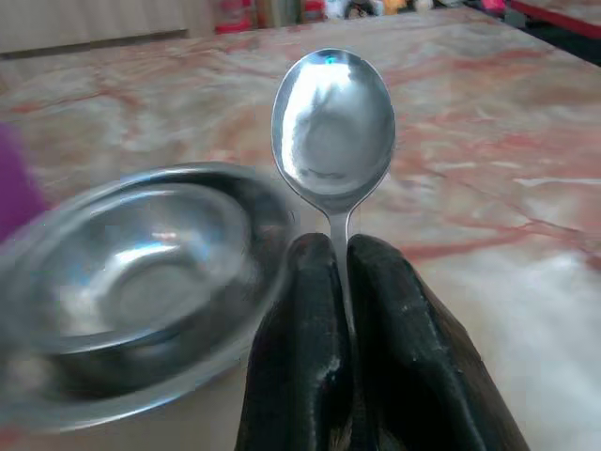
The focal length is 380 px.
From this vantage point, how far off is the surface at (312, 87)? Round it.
5 inches
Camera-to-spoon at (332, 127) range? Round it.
5 inches
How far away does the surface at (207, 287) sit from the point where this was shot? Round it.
7 inches
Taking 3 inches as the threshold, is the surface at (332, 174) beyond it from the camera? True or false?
true
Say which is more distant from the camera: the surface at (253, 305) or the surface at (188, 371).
the surface at (253, 305)
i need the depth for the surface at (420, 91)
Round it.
18 inches
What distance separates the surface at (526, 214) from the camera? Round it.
10 inches
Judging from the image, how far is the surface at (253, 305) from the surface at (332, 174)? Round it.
3 inches
